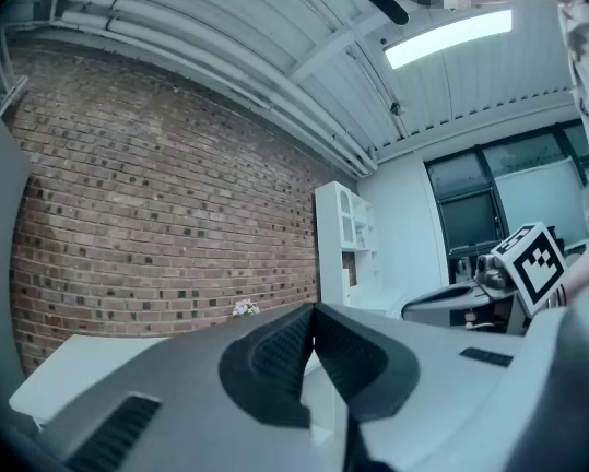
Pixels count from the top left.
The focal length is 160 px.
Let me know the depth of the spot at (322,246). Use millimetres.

1539 millimetres

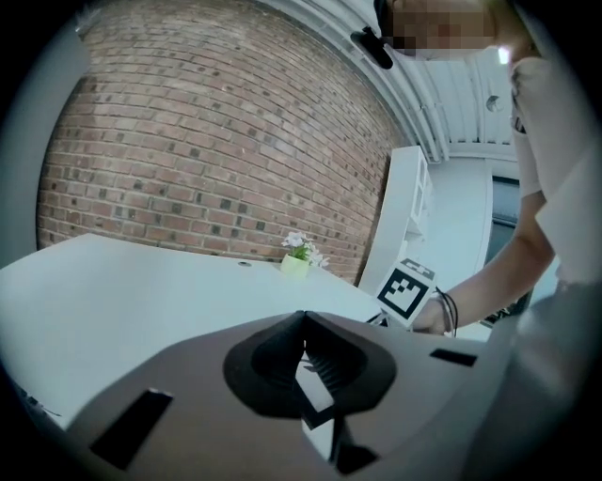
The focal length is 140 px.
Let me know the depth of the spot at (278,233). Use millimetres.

729 millimetres

